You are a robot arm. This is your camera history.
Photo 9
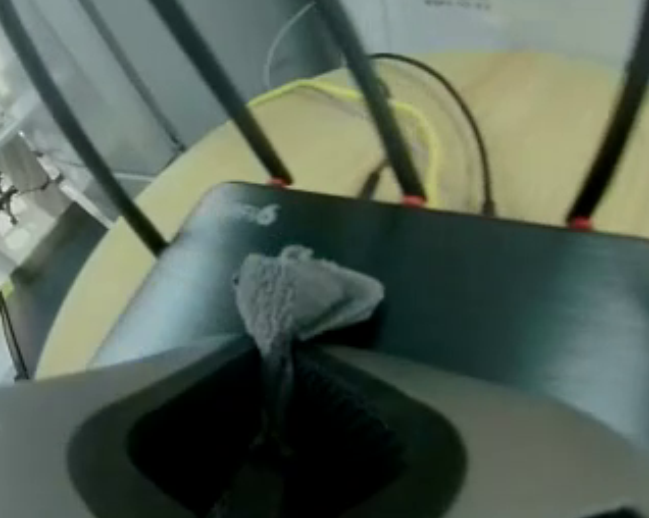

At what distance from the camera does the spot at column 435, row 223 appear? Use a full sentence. The spot at column 435, row 223 appears at a camera distance of 0.14 metres.
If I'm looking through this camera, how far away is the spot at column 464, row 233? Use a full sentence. The depth of the spot at column 464, row 233 is 0.13 metres.
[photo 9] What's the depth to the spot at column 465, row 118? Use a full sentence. The spot at column 465, row 118 lies at roughly 0.22 metres from the camera.
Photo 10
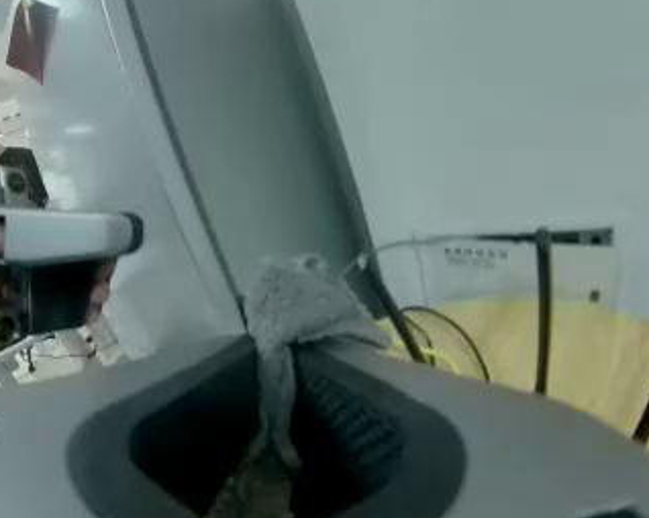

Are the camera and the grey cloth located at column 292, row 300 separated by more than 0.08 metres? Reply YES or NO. YES.
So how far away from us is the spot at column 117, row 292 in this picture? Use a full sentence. From the viewpoint of this photo, the spot at column 117, row 292 is 0.64 metres away.
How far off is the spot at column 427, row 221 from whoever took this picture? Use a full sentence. The depth of the spot at column 427, row 221 is 0.54 metres.
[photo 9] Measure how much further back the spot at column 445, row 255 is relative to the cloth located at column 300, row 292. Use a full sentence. The range offset of the spot at column 445, row 255 beyond the cloth located at column 300, row 292 is 0.02 metres.
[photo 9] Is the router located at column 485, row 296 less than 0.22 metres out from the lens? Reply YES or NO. YES.
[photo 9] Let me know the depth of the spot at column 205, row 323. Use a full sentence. Looking through the camera, the spot at column 205, row 323 is about 0.14 metres away.
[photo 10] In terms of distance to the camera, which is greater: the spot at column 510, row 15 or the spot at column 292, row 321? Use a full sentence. Measured from the camera, the farther of the spot at column 510, row 15 and the spot at column 292, row 321 is the spot at column 510, row 15.
